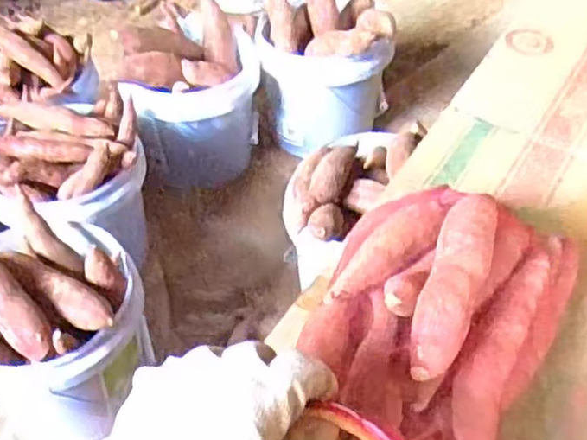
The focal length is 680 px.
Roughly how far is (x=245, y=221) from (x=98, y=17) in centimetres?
79.3

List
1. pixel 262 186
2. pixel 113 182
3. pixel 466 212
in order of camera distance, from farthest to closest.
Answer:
pixel 262 186 → pixel 113 182 → pixel 466 212

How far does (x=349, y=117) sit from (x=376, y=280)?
664 millimetres

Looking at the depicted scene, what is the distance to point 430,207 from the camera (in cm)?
47.6

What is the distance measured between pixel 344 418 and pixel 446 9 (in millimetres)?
1384

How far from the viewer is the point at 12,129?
87.0 cm

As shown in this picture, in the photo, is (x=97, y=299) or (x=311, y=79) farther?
(x=311, y=79)

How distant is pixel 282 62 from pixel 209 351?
791 mm

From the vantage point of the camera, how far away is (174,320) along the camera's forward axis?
36.16 inches

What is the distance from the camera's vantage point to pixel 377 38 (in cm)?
105.5

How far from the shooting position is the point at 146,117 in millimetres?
992

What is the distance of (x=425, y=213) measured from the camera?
0.47 meters

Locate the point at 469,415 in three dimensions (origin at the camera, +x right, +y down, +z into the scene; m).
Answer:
(0.100, 0.111, 0.395)

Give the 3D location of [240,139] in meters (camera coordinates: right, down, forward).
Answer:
(-0.087, -0.130, 1.106)

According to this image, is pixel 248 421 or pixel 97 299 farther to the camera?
pixel 97 299

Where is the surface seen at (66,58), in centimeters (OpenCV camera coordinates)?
(-32.7, -23.3, 95.9)

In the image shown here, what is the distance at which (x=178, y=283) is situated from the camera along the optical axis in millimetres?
963

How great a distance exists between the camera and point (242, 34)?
108.8cm

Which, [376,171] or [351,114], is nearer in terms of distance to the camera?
[376,171]

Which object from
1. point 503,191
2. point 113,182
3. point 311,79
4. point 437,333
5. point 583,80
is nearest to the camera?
point 437,333

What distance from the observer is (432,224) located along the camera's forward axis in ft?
1.54

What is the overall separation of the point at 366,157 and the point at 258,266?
26.3 cm

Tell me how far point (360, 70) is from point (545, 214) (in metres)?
0.46
